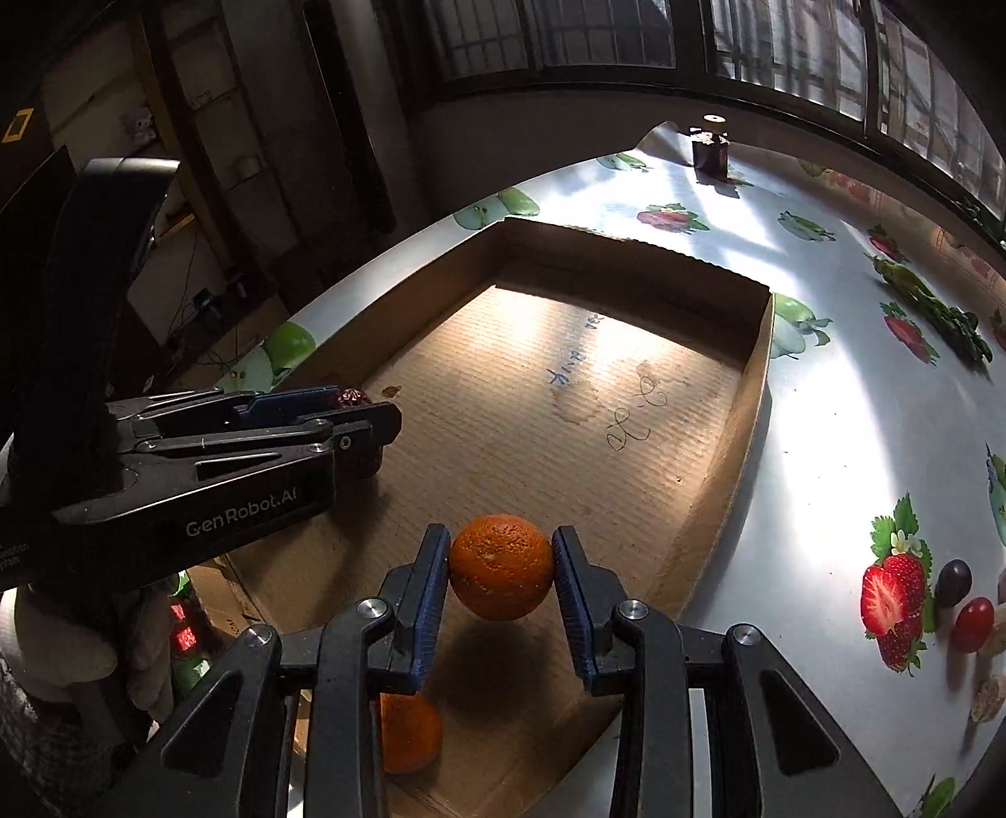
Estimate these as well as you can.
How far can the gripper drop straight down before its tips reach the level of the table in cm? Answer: The drop is 2.4cm.
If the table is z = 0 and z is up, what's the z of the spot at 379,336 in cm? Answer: It's 1.6cm up.
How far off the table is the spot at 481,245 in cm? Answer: It's 2.5cm up.
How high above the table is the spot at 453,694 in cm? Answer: Its height is 0.0cm.
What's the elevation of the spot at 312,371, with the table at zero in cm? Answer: Its height is 2.7cm.
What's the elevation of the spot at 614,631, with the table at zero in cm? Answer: Its height is 6.0cm.
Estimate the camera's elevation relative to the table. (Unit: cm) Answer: It's 14.8cm up.
